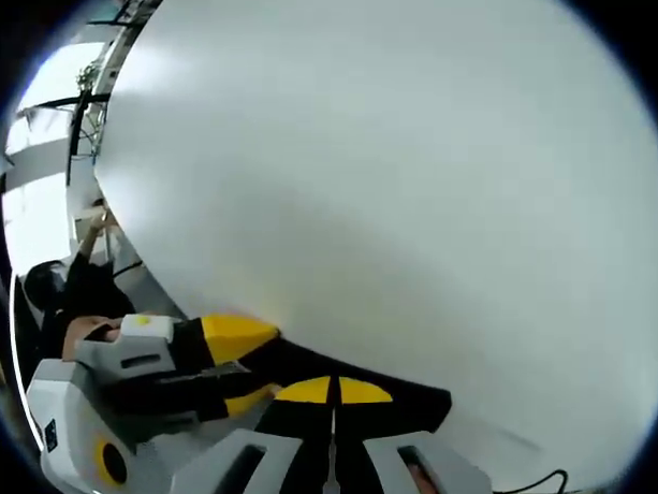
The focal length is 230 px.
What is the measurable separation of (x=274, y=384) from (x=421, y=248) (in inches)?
5.13

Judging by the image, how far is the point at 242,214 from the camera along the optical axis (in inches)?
5.47

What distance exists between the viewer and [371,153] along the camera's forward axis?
101 mm

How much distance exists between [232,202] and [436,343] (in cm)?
15.2

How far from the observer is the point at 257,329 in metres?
0.122

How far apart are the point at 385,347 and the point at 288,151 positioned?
0.123 metres

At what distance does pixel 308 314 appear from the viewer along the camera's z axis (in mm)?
133

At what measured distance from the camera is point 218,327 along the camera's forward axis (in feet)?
0.351

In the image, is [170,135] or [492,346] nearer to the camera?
[492,346]

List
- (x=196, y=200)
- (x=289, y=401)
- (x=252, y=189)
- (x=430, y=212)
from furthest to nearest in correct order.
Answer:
(x=196, y=200) > (x=252, y=189) > (x=430, y=212) > (x=289, y=401)

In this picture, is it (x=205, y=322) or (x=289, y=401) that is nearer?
(x=289, y=401)

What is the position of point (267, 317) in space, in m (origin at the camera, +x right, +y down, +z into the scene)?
(-0.043, 0.048, 0.148)

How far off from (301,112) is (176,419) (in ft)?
0.659

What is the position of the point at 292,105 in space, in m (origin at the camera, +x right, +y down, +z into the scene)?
(-0.021, -0.082, 0.112)

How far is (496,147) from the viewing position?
77mm

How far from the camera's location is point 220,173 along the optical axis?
0.463 feet

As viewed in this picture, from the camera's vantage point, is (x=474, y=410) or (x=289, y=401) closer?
(x=289, y=401)

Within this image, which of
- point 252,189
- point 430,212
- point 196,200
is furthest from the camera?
point 196,200

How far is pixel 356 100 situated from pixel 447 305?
113 millimetres

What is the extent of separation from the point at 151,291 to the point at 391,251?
252 millimetres

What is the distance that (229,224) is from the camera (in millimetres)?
146

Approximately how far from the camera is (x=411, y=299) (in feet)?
0.351

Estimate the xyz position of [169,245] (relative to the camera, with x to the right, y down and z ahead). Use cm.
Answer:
(-15.9, -0.6, 18.6)
